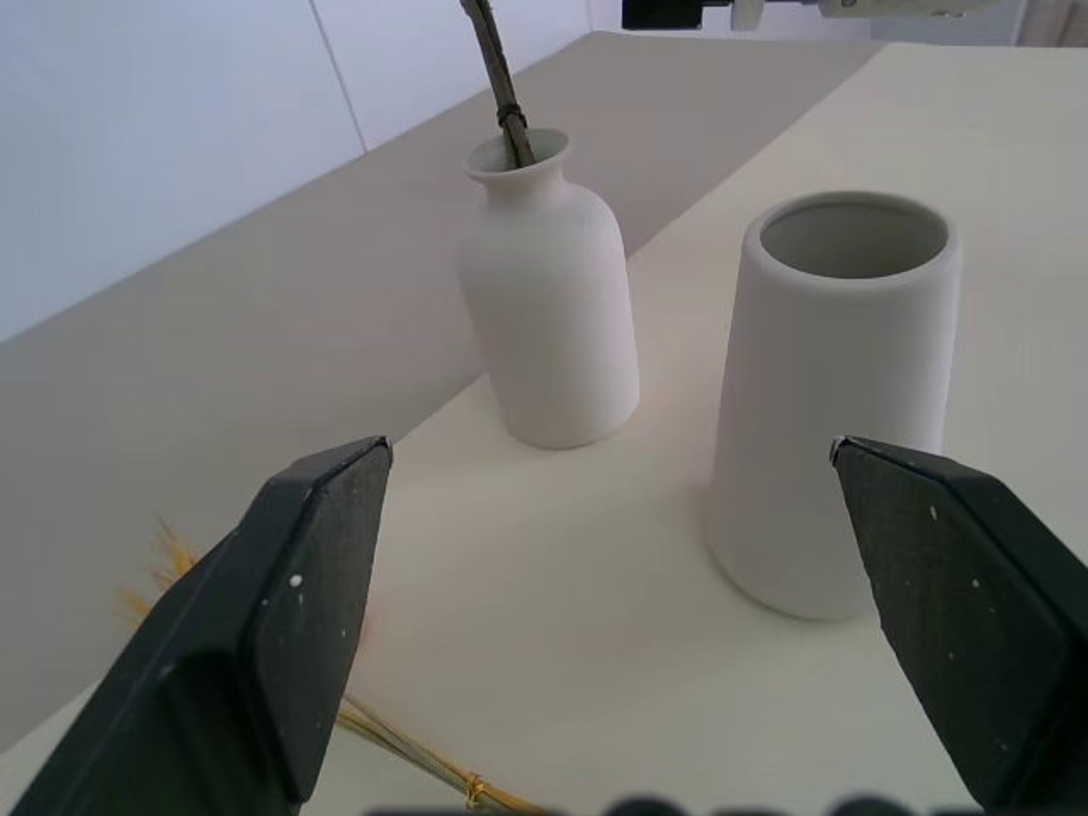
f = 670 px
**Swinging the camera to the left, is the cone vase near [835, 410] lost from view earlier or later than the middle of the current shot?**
earlier

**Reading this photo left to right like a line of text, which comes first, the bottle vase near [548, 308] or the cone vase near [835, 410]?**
the bottle vase

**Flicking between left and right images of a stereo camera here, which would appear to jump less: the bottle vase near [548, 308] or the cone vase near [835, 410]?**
the bottle vase

